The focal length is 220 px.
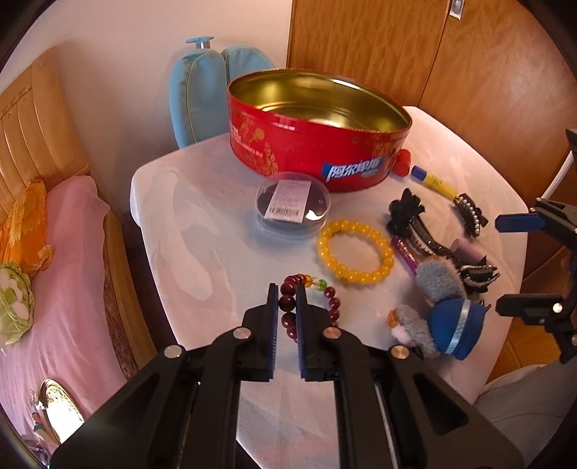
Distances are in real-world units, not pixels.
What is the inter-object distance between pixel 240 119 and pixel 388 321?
0.840ft

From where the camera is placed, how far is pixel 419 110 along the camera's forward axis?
1.726ft

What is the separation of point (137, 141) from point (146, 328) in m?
0.829

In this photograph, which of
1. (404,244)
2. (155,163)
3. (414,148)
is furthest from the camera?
(414,148)

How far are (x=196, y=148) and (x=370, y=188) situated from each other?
25.5 centimetres

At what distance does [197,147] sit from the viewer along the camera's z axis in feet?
0.965

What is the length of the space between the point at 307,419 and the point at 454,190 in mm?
371

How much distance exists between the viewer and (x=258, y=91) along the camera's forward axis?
1.097 ft

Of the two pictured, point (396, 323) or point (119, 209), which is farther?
point (119, 209)

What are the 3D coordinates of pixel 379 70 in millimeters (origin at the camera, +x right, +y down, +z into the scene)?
(337, -601, 578)

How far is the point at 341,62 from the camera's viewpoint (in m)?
0.686

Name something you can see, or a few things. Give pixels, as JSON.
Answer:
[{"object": "dark red bracelet", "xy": [289, 319]}]

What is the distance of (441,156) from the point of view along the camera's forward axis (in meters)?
0.364

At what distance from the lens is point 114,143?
0.717 metres

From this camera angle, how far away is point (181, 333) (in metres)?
0.155

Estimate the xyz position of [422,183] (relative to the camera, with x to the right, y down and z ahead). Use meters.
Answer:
(0.213, -0.083, 0.293)

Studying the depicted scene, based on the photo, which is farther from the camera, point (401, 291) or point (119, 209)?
point (119, 209)

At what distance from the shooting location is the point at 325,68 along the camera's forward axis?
0.764 m
